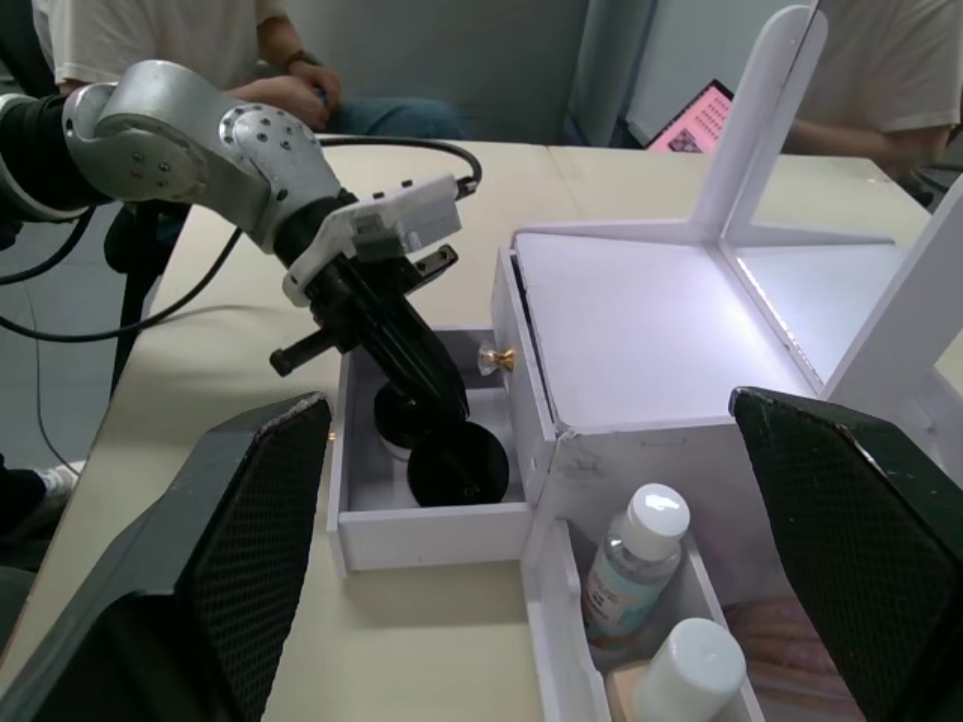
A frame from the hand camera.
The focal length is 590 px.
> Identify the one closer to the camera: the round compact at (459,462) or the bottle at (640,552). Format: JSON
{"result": "bottle"}
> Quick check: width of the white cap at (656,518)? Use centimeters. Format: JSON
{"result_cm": 2.0}
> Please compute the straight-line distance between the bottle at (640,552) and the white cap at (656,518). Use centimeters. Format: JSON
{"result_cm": 1.7}
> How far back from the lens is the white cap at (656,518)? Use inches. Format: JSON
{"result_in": 8.5}
